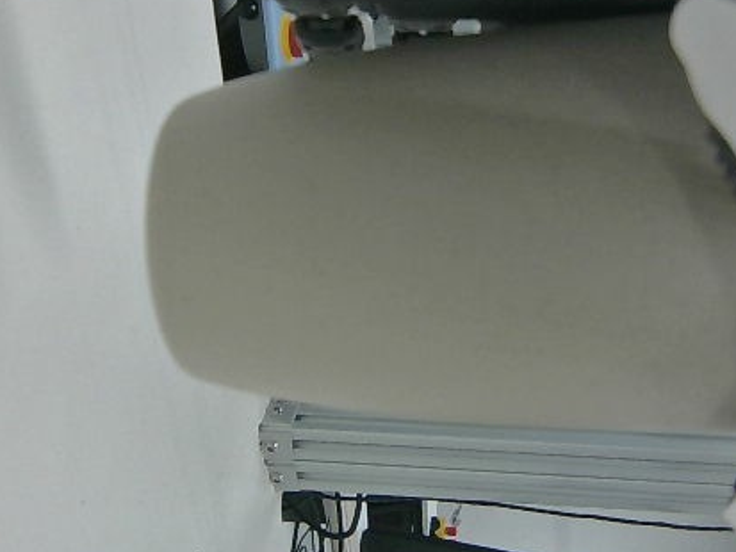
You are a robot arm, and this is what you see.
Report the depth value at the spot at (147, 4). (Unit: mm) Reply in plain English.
The camera is separated from the spot at (147, 4) by 421mm.
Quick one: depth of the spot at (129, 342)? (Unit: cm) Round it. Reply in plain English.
The camera is separated from the spot at (129, 342) by 42cm.
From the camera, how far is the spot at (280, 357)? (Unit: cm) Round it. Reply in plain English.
Relative to the camera, the spot at (280, 357) sits at a depth of 12cm.
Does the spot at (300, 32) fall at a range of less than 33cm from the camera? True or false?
true
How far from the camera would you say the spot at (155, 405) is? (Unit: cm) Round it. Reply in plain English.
The estimated depth of the spot at (155, 405) from the camera is 46cm.
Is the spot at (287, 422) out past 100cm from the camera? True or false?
false
